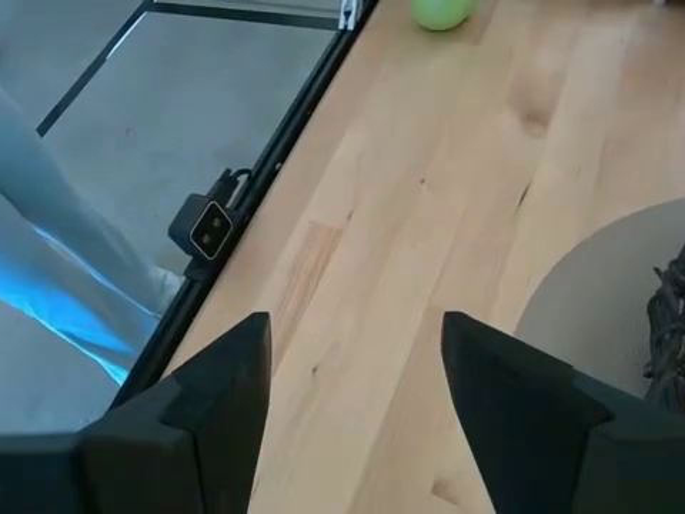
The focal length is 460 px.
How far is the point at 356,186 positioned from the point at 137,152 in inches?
58.07

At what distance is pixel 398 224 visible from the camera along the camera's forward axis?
41.1 centimetres

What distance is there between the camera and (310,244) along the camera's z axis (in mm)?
419

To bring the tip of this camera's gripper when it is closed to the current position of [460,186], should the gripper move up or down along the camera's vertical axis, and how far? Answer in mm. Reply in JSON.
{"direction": "up", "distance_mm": 81}

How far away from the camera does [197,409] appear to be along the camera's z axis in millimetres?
62

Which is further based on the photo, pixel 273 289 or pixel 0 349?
pixel 0 349

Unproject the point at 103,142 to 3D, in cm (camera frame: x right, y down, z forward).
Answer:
(-92.3, -44.3, 171.9)

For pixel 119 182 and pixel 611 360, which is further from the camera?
pixel 119 182

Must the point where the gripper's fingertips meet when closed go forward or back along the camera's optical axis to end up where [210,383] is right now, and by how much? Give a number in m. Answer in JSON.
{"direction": "back", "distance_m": 0.040}

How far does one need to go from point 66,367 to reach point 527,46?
4.370ft

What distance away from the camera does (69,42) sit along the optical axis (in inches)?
82.92

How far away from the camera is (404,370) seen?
0.351m

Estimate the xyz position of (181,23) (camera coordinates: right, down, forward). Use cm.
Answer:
(-71.3, -103.5, 198.9)

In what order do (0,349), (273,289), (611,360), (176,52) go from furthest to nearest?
(176,52) > (0,349) > (273,289) > (611,360)

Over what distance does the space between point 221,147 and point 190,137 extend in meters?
0.154

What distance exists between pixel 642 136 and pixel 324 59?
337 millimetres

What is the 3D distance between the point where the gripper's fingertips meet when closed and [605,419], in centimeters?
5.8

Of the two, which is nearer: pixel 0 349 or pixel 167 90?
pixel 0 349

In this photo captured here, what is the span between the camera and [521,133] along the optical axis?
0.435m

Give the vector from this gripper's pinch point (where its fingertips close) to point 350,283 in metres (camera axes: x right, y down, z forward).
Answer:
(0.002, 0.004, 0.284)

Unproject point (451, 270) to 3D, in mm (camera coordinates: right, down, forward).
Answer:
(89, 11, 382)

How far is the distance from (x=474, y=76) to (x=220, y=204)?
0.291 meters

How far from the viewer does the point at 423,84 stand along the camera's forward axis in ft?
1.594

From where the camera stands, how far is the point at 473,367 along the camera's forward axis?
0.296 ft

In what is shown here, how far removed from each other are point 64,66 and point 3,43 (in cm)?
54.4

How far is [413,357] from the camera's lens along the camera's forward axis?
1.165 ft

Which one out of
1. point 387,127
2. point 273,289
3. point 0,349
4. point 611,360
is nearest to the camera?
point 611,360
